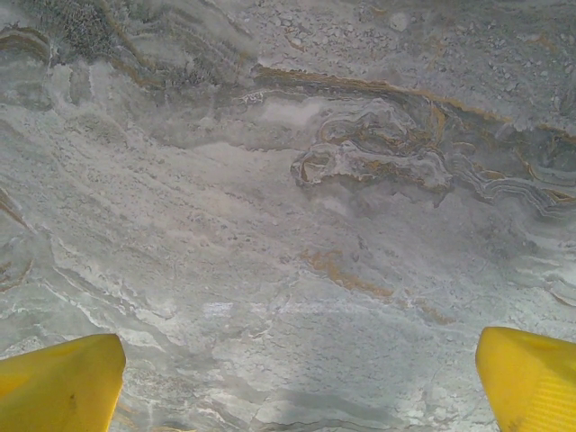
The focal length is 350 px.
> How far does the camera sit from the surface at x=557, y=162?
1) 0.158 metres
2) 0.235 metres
2) 0.235 metres
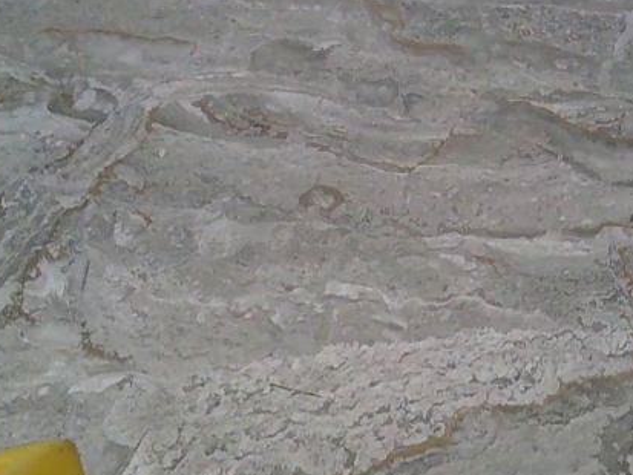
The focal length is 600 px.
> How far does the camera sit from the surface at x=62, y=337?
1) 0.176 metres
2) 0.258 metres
1) 0.176 metres
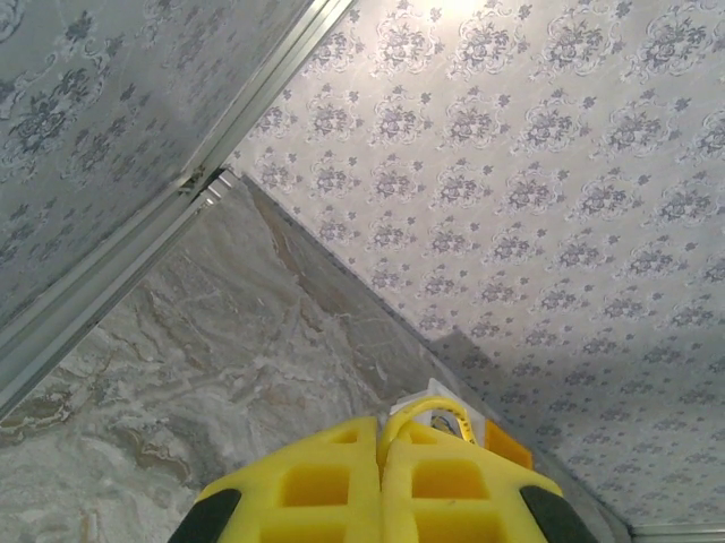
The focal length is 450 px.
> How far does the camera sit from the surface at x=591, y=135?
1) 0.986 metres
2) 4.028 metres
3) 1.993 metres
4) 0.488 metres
4) 0.488 metres
